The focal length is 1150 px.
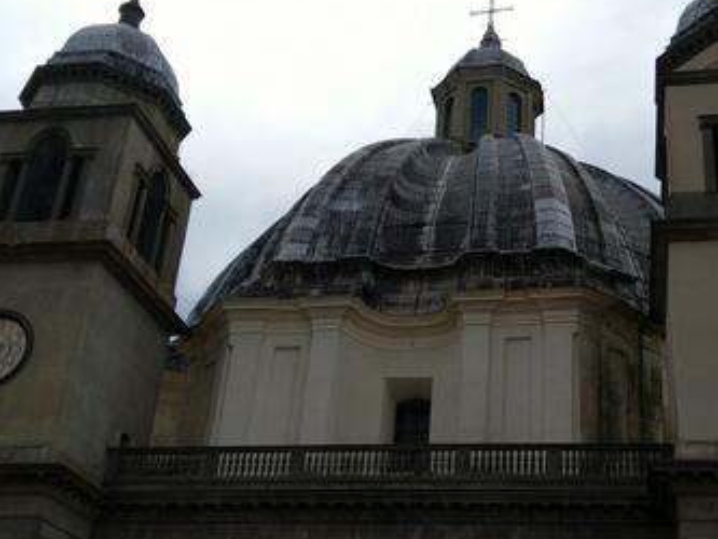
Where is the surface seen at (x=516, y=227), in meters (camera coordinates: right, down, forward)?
(3.91, -1.05, 28.44)

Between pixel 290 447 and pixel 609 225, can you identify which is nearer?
pixel 290 447

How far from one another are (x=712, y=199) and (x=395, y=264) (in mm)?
9559

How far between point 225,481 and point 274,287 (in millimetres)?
7558

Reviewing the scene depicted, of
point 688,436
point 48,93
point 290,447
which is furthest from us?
point 48,93

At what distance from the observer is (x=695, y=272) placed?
1976 cm

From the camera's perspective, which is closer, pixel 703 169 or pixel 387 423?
pixel 703 169

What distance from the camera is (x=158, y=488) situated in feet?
69.5

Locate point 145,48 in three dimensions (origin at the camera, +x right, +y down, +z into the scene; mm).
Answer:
(-4815, -5016, 26842)

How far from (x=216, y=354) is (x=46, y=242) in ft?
19.2

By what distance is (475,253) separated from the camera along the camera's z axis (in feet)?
89.3

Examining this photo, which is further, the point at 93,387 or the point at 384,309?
the point at 384,309

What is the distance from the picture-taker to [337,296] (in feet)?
86.2

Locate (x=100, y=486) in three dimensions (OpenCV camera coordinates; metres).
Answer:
(-4.68, 3.94, 21.44)

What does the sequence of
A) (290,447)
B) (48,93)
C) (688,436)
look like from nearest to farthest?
(688,436)
(290,447)
(48,93)

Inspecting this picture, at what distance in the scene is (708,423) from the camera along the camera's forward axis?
1825cm

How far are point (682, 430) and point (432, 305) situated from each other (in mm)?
9426

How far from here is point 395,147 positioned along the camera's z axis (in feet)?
111

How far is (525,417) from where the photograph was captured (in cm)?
2422

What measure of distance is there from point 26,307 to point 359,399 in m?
7.26

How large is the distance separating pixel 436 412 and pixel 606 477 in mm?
6214

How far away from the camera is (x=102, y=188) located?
926 inches

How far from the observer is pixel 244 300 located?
2693cm
